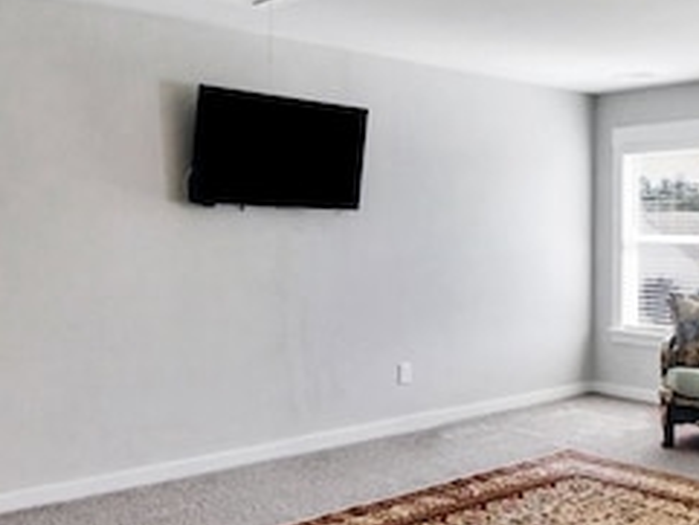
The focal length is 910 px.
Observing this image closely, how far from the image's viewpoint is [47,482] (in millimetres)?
4582

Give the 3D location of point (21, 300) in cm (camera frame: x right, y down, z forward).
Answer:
(-145, 16, 449)

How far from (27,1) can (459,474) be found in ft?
10.2

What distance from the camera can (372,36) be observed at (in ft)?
16.6

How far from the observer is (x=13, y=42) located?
4426 mm

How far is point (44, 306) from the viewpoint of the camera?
4.55 m

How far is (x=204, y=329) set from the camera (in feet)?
16.5

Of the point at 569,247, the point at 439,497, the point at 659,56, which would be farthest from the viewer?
the point at 569,247

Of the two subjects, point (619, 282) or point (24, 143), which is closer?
point (24, 143)

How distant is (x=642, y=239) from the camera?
6.64 m

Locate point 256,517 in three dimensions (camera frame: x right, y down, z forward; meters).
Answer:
(-0.38, 1.12, 4.20)

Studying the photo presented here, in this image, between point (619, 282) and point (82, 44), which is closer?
point (82, 44)

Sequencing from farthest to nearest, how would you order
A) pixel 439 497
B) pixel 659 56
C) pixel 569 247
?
pixel 569 247 → pixel 659 56 → pixel 439 497

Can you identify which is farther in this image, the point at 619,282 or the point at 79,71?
the point at 619,282

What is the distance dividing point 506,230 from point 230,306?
2158 mm

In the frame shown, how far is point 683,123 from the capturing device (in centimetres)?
616

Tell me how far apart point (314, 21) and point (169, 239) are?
134 centimetres

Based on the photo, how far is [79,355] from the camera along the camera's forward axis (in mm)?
4653

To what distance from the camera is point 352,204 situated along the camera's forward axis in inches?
212

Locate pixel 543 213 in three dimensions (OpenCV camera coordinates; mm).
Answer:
(1441, -364, 6558)

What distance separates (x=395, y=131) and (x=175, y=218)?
153 centimetres

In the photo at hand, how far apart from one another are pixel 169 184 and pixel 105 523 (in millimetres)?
1661

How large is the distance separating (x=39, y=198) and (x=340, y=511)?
2.00 m
